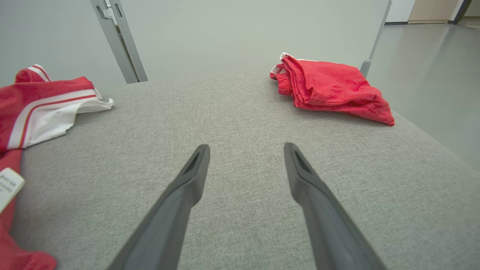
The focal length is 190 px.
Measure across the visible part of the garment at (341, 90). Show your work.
Physical size ≈ 17.8 cm
Opposite edges: (270, 76), (382, 98)
Apparent size = √((382 - 270)² + (98 - 76)²) = 114 px
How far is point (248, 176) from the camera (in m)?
0.194
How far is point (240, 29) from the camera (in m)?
0.648
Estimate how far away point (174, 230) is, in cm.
6.4
